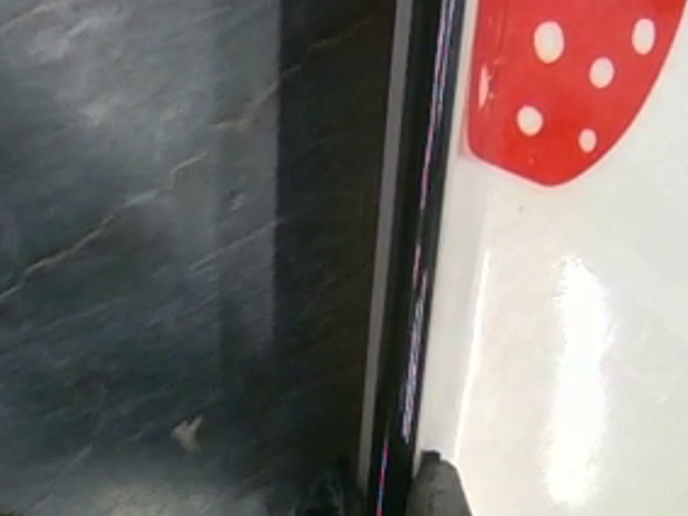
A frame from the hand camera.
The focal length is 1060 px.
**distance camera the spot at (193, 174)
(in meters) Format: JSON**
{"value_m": 0.115}

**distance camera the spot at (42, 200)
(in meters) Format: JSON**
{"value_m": 0.107}

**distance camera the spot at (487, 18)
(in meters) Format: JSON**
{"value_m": 0.123}

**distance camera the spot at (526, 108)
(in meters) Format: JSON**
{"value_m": 0.134}

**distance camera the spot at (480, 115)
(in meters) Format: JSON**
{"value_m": 0.130}

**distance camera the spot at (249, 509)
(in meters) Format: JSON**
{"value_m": 0.144}

